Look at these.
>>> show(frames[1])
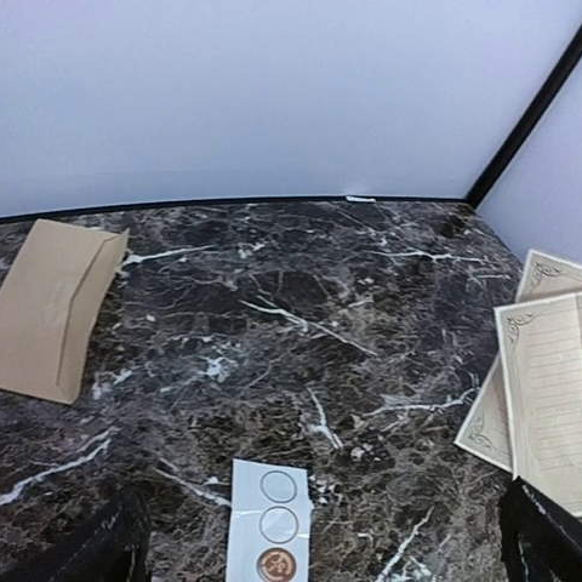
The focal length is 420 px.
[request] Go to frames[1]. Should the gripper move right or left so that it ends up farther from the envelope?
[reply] Right.
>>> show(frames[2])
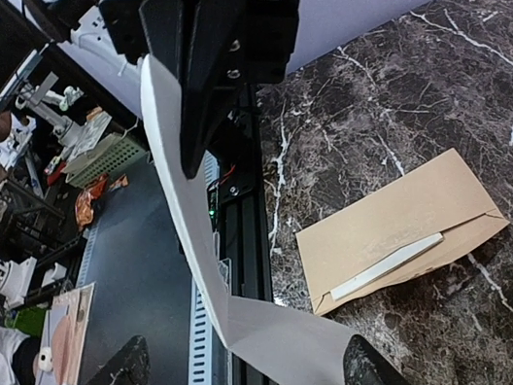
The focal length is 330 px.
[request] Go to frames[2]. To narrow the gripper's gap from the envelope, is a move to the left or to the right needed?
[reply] Right.
